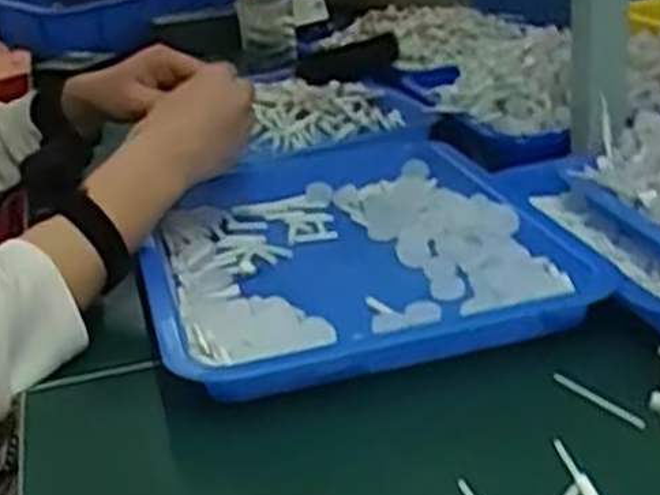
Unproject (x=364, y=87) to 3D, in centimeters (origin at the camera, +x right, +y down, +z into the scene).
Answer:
(3.5, -16.1, 104.2)

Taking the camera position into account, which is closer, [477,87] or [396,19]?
[477,87]

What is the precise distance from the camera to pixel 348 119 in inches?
40.28

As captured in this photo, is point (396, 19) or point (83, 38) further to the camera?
point (83, 38)

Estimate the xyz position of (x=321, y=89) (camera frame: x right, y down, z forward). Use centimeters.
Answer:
(-0.9, -16.3, 105.8)

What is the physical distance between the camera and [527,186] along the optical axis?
0.781 meters

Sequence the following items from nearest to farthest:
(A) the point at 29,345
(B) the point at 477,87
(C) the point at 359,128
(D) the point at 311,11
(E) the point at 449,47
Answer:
(A) the point at 29,345, (B) the point at 477,87, (C) the point at 359,128, (E) the point at 449,47, (D) the point at 311,11

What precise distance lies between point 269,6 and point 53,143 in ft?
1.064

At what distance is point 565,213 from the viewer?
0.757 m

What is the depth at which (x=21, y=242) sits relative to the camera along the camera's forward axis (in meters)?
0.623

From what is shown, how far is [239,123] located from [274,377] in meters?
0.249

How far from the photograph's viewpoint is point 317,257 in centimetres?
73.6

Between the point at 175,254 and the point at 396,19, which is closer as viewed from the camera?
the point at 175,254

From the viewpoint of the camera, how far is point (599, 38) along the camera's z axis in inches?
30.74

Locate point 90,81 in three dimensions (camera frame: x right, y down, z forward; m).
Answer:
(-0.206, -0.143, 0.882)

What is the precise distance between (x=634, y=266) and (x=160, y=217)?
32.6 centimetres

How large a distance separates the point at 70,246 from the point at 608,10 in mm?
430

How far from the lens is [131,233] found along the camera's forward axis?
70.6 cm

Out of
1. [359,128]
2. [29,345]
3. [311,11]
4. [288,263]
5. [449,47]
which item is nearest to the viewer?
[29,345]

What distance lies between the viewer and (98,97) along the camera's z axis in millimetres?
921

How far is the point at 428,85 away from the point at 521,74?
0.418 ft

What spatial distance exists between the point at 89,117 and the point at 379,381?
49.9 centimetres

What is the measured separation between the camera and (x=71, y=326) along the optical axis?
0.611 metres
